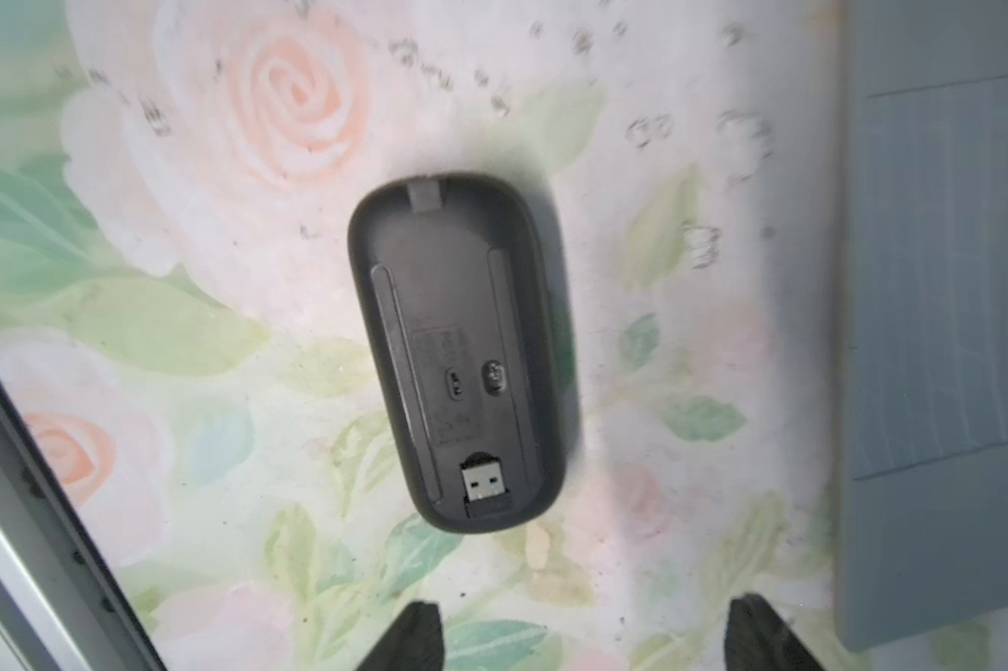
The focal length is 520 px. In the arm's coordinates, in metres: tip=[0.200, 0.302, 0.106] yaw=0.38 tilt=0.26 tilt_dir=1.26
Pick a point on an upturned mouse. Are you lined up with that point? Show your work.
Upturned mouse: pixel (466, 292)
Where the gripper would land: (533, 430)
Offset right in the picture ≈ -0.019 m
Offset up in the picture ≈ 0.043 m
Picture right, in the arm's axes = (cos(yaw), sin(yaw)) = (cos(0.38), sin(0.38)) = (0.929, 0.371)
Picture up, in the arm's axes = (-sin(yaw), cos(yaw)) = (-0.371, 0.929)
Move = offset right × picture right + offset up × picture up = -0.019 × (0.929, 0.371) + 0.043 × (-0.371, 0.929) = (-0.034, 0.033) m
New position = tip + move = (0.200, 0.302) + (-0.034, 0.033) = (0.166, 0.335) m
Length of the move = √((-0.034)² + 0.033²) = 0.047 m
Lined up (within 0.02 m)? 0.047 ≥ 0.02, so no
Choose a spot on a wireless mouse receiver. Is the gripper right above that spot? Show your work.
Wireless mouse receiver: pixel (485, 483)
Where the gripper would land: (533, 430)
Offset right in the picture ≈ -0.015 m
Offset up in the picture ≈ -0.017 m
Picture right, in the arm's axes = (cos(yaw), sin(yaw)) = (cos(0.38), sin(0.38)) = (0.929, 0.371)
Picture up, in the arm's axes = (-sin(yaw), cos(yaw)) = (-0.371, 0.929)
Move = offset right × picture right + offset up × picture up = -0.015 × (0.929, 0.371) + (-0.017) × (-0.371, 0.929) = (-0.008, -0.021) m
New position = tip + move = (0.200, 0.302) + (-0.008, -0.021) = (0.192, 0.281) m
Length of the move = √((-0.008)² + (-0.021)²) = 0.022 m
Lined up (within 0.02 m)? 0.022 ≥ 0.02, so no
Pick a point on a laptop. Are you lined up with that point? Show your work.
Laptop: pixel (957, 262)
Where the gripper would land: (533, 430)
Offset right in the picture ≈ 0.162 m
Offset up in the picture ≈ 0.045 m
Picture right, in the arm's axes = (cos(yaw), sin(yaw)) = (cos(0.38), sin(0.38)) = (0.929, 0.371)
Picture up, in the arm's axes = (-sin(yaw), cos(yaw)) = (-0.371, 0.929)
Move = offset right × picture right + offset up × picture up = 0.162 × (0.929, 0.371) + 0.045 × (-0.371, 0.929) = (0.134, 0.102) m
New position = tip + move = (0.200, 0.302) + (0.134, 0.102) = (0.334, 0.404) m
Length of the move = √(0.134² + 0.102²) = 0.168 m
Lined up (within 0.02 m)? 0.168 ≥ 0.02, so no
